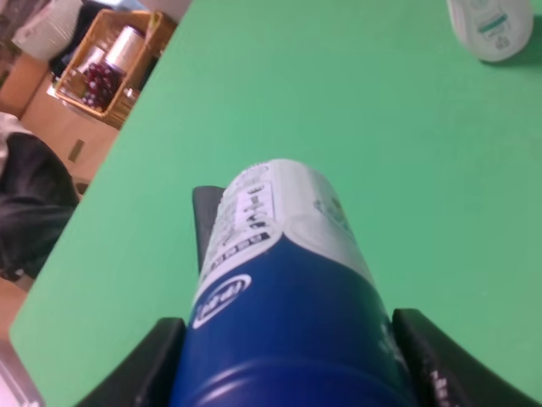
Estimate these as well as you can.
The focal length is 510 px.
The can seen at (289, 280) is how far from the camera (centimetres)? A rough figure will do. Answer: Around 10 centimetres.
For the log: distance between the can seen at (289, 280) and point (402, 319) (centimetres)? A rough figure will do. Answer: Around 3 centimetres.
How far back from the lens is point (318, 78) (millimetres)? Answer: Around 499 millimetres.
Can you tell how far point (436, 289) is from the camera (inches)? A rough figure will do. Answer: Around 13 inches.
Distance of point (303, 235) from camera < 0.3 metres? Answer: Yes.
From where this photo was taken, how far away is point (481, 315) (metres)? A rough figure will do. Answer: Around 0.30 metres.
